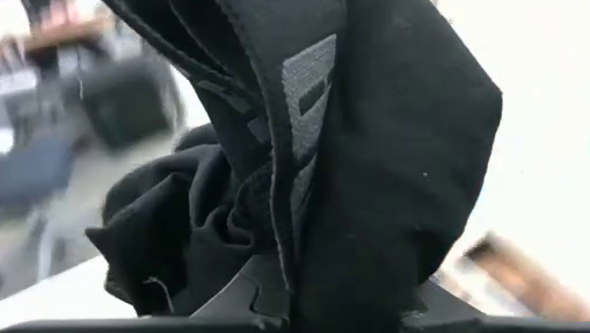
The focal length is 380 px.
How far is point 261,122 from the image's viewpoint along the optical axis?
0.11 meters

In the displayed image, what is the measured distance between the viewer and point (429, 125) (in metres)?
0.09

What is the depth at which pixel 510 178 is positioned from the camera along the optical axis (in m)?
0.49

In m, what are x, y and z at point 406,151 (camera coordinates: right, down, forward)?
(0.024, -0.003, 0.082)

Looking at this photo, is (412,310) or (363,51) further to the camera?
(363,51)

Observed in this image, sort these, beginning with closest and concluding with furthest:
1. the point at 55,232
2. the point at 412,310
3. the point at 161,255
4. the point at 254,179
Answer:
the point at 412,310 < the point at 254,179 < the point at 161,255 < the point at 55,232

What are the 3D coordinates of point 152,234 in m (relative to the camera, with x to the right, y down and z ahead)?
(-0.066, 0.031, 0.169)

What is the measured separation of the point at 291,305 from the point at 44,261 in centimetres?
210.1

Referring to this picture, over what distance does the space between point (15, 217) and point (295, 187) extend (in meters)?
2.48

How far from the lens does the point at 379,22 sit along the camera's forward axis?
8.9cm

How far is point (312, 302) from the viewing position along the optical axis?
0.07 m

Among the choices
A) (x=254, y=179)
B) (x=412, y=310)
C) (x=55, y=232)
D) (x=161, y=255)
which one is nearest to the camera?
(x=412, y=310)

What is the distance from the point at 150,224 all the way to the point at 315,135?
117 mm

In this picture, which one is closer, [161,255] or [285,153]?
[285,153]

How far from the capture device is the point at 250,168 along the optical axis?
0.12 metres

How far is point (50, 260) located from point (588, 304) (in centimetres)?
202.7

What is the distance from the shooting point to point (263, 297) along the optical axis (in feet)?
0.21

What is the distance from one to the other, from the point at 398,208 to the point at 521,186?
1.588ft

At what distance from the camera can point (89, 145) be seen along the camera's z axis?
226.5 cm

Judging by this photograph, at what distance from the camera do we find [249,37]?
67 mm

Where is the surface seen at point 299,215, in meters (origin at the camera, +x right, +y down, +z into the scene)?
(0.001, 0.010, 0.079)

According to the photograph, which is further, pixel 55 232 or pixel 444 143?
pixel 55 232

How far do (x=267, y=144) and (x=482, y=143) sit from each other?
0.06 m
